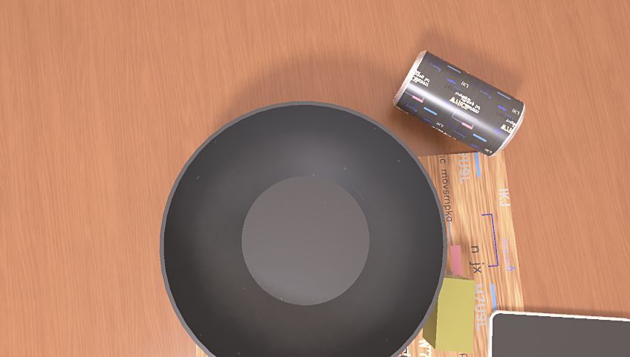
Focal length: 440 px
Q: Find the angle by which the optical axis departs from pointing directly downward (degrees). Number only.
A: 7
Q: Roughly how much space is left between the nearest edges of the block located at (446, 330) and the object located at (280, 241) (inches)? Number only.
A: 0.7
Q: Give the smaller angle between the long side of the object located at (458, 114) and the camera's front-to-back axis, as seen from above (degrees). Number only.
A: 60
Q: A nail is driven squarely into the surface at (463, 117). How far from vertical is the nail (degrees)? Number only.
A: 37
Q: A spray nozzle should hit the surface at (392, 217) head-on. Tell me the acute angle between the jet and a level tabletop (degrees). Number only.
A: 47
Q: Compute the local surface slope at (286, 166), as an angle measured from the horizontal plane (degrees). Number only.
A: 39
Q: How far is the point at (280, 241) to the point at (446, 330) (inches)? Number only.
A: 7.5
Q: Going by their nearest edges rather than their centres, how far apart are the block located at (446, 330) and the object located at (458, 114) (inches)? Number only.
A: 5.1
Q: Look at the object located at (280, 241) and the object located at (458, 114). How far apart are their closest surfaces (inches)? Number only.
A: 2.1
